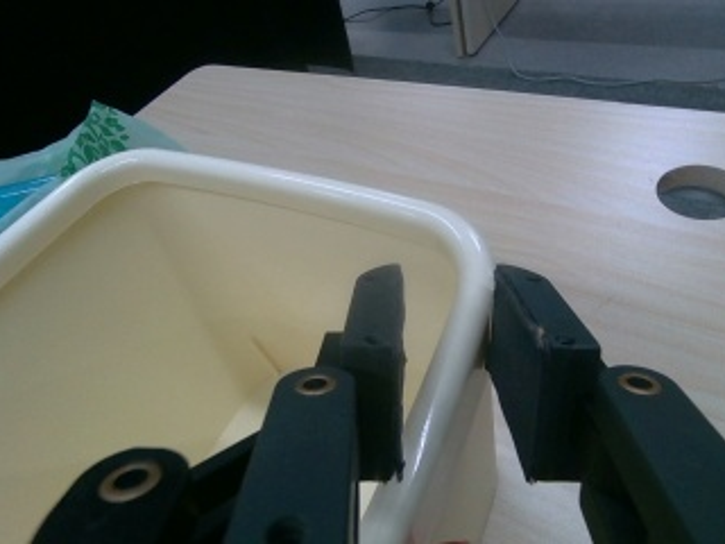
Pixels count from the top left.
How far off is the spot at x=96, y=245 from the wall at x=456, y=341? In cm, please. 15 cm.
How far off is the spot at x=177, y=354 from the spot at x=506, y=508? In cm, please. 16 cm.
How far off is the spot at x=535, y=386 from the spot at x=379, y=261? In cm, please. 9 cm.
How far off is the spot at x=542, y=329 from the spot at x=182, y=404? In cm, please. 21 cm.
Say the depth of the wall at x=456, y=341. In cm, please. 9 cm.
